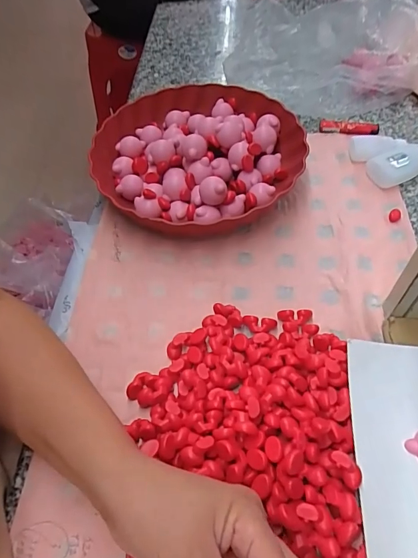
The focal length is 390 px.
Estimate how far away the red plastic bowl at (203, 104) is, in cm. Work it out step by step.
Edges: (88, 158), (307, 157)
Actual size ~ 26.4 cm
Size in pixels = sqrt((307 - 88)**2 + (158 - 157)**2) = 219 px
Distance from the camera = focal length * actual size / size in pixels = 390 * 26.4 / 219 = 47.0 cm
